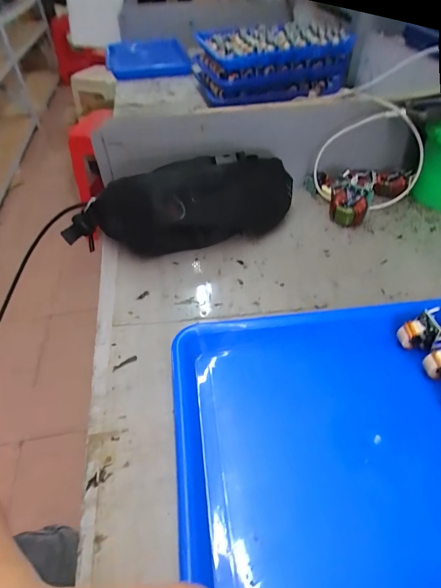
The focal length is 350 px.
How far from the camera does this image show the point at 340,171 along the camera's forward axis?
547mm

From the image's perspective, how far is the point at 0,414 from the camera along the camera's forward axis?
122.8cm

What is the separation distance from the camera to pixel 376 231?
49.6 centimetres

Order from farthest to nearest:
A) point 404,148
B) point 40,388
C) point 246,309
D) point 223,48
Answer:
point 40,388 > point 223,48 > point 404,148 > point 246,309

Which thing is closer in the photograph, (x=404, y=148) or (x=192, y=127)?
(x=192, y=127)

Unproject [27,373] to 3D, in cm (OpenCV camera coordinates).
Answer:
(-70.4, 29.2, 127.9)

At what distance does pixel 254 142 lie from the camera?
512 mm

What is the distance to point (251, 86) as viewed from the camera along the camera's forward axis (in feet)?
2.507

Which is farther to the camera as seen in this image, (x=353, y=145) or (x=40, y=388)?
(x=40, y=388)

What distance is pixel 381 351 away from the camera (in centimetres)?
34.4

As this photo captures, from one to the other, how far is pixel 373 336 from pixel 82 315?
1.215 m

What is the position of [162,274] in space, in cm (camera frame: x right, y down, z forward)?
(-7.3, -2.4, 44.7)

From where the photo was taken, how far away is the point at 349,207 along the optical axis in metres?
0.487

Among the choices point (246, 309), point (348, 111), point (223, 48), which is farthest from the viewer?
point (223, 48)

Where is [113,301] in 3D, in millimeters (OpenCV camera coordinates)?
(-124, 9, 408)

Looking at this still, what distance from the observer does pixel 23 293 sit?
1.247 m

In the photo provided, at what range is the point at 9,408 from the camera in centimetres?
122.9

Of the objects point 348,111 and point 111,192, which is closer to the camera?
point 111,192

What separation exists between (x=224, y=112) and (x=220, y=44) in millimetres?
394

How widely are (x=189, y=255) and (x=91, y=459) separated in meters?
0.268

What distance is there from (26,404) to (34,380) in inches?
3.48

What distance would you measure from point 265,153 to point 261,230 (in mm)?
123

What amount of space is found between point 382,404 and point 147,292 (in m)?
0.279
